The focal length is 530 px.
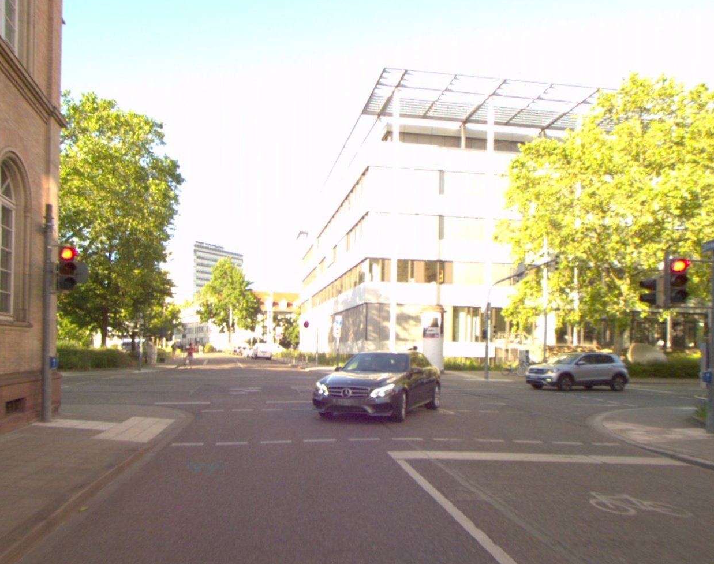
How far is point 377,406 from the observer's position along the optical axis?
10401mm

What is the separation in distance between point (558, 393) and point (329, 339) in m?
43.4

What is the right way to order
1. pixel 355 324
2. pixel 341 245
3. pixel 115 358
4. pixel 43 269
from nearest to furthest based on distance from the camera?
pixel 43 269 < pixel 115 358 < pixel 355 324 < pixel 341 245

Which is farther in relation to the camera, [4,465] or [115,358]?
[115,358]

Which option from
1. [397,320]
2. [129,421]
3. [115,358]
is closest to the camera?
[129,421]

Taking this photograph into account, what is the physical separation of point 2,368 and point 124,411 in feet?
15.5

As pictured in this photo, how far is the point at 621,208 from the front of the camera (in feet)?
92.3

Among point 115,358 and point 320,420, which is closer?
point 320,420

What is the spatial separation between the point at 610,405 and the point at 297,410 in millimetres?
9846

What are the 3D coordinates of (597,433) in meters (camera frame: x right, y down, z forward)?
(4.88, 3.16, 10.90)

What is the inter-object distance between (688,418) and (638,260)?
21858 mm

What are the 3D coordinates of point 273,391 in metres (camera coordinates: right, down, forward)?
(-3.01, 3.86, 17.97)

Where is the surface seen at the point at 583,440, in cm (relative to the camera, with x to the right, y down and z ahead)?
(424, 304, 1003)

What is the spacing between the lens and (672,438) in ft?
33.8

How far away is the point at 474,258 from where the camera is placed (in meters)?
45.8

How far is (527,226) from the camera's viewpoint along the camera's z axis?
1353 inches

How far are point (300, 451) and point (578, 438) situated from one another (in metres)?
5.60

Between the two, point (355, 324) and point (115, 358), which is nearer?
point (115, 358)

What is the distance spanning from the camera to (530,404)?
1586 centimetres

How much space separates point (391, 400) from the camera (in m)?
10.5

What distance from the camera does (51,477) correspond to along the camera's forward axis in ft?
18.8

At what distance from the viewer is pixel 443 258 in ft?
148

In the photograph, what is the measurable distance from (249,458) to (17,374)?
4.22 metres
